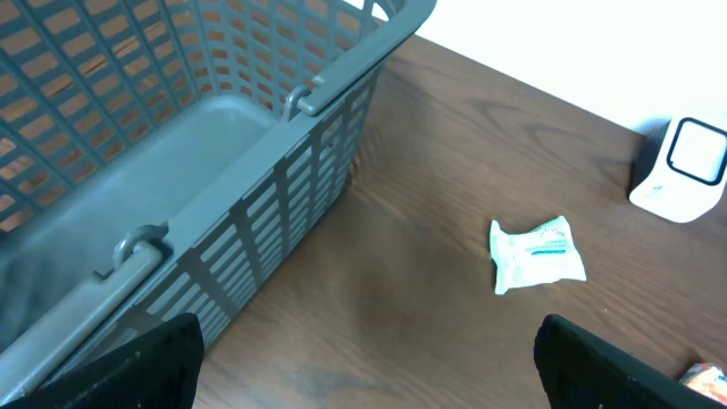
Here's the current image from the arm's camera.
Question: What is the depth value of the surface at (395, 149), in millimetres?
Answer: Roughly 526 millimetres

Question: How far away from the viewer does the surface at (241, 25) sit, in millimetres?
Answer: Roughly 424 millimetres

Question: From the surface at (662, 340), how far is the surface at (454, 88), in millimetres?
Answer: Roughly 441 millimetres

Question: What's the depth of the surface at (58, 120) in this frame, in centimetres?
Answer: Roughly 35.0 centimetres

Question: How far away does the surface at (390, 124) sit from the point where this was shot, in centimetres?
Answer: Roughly 54.7 centimetres

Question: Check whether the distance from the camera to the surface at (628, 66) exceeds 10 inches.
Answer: Yes

